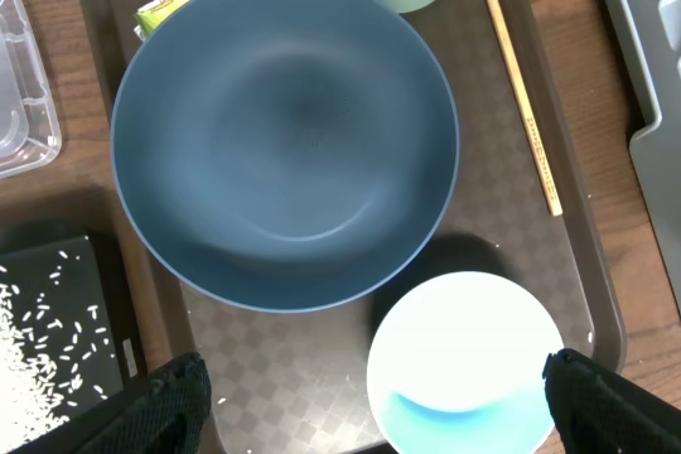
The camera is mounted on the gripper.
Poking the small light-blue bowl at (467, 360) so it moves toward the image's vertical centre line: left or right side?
right
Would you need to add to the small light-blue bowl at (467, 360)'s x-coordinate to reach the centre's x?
no
